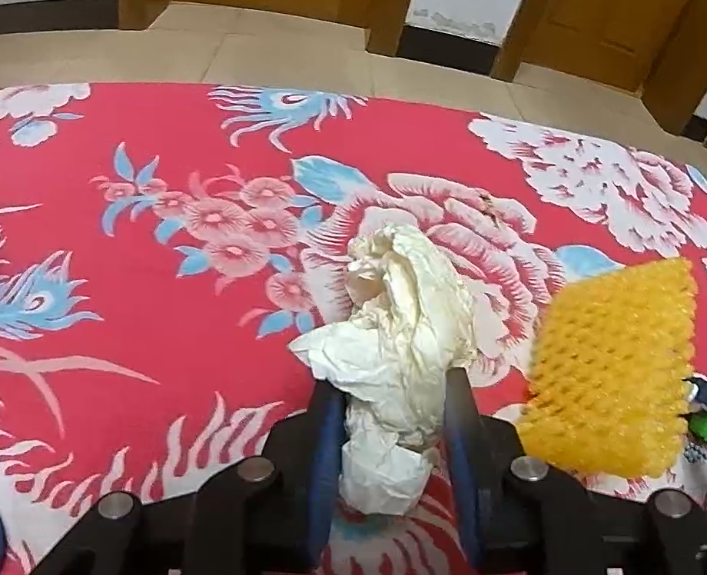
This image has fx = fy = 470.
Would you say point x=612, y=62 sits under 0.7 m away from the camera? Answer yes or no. No.
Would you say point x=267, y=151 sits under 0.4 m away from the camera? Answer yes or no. Yes.
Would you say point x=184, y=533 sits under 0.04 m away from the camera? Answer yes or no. No.
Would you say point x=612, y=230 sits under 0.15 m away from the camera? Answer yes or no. No.
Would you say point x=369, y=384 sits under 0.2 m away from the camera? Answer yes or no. Yes.
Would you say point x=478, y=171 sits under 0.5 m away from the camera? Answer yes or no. Yes.
